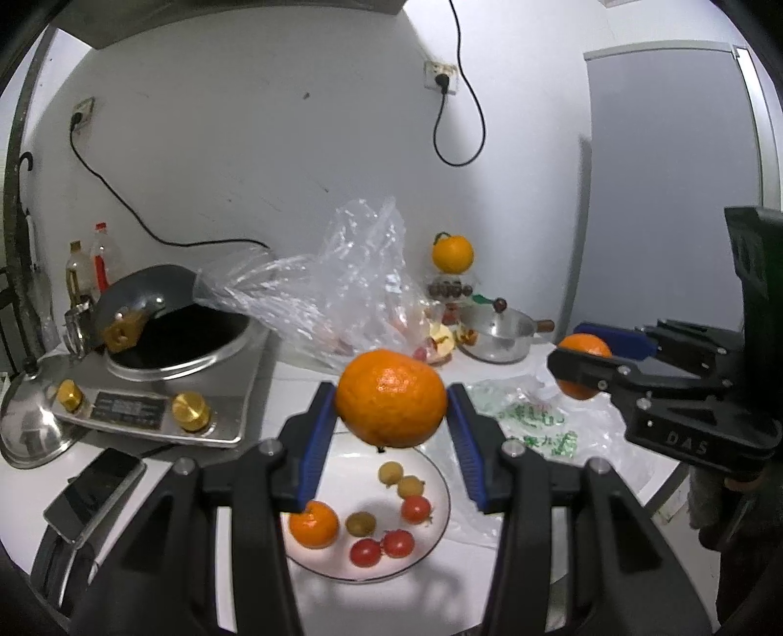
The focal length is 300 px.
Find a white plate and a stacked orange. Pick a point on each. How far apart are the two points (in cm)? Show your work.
White plate: pixel (440, 489), depth ≈ 25.2 cm
Stacked orange: pixel (452, 253), depth ≈ 64.0 cm
Offset across the image ≈ 31.7 cm
Depth offset = 64.0 − 25.2 = 38.8 cm
Total distance = √(offset across the image² + depth offset²) = √(31.7² + 38.8²) = 50.1 cm
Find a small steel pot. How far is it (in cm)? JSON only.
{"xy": [498, 333], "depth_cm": 53.4}
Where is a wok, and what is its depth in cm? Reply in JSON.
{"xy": [146, 293], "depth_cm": 35.9}
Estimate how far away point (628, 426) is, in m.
0.09
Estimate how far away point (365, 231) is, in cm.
42.3
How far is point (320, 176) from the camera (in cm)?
61.5
